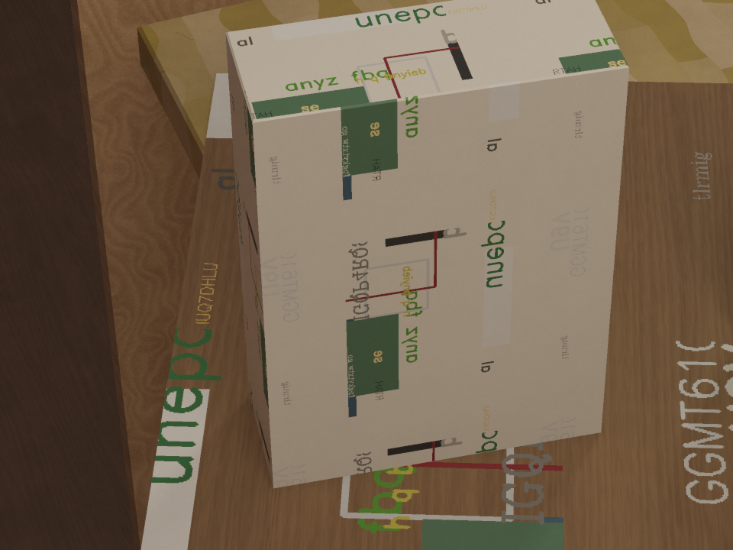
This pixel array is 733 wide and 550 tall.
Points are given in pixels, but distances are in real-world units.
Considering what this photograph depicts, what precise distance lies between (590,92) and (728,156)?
29.6 cm

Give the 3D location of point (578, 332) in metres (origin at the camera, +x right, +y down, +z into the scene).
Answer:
(0.092, 0.025, 1.022)

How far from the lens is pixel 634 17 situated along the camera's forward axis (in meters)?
1.305

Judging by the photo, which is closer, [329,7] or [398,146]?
[398,146]

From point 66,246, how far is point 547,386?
1.529 metres

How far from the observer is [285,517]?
103.3cm

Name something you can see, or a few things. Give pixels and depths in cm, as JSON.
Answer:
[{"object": "box", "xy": [426, 229], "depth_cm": 96.3}]

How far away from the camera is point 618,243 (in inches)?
45.85

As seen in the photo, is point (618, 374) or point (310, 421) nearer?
point (310, 421)

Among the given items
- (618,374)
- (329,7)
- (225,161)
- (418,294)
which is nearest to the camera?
(418,294)

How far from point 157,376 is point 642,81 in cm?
50.3

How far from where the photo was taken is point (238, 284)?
114.6 cm

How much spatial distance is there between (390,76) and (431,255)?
0.281 ft

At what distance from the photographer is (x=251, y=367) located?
105.6cm

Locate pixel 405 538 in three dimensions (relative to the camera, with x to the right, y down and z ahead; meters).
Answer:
(0.017, 0.114, 1.023)

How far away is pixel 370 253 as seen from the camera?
0.965m

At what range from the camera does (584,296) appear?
100.8 cm

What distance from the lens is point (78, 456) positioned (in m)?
2.285
